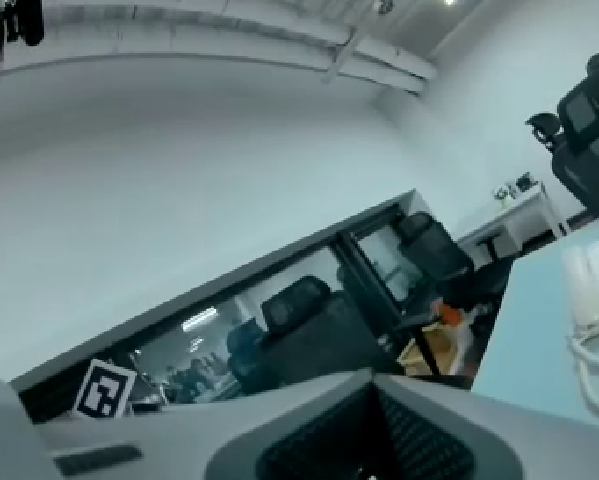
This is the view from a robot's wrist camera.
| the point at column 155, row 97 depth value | 170.8 cm |
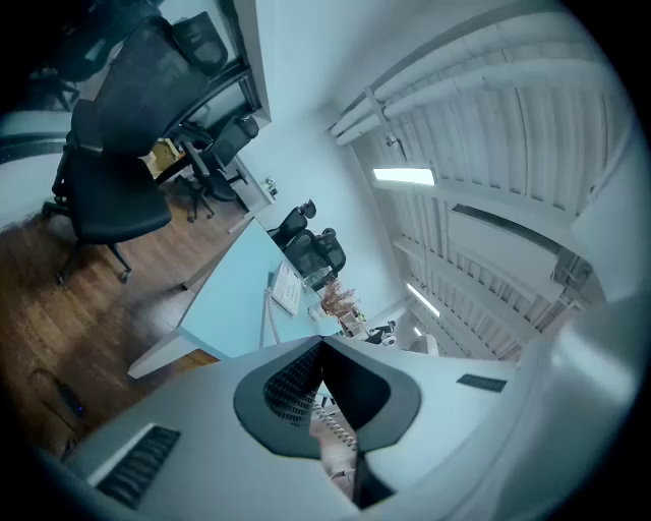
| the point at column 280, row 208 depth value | 297.6 cm |
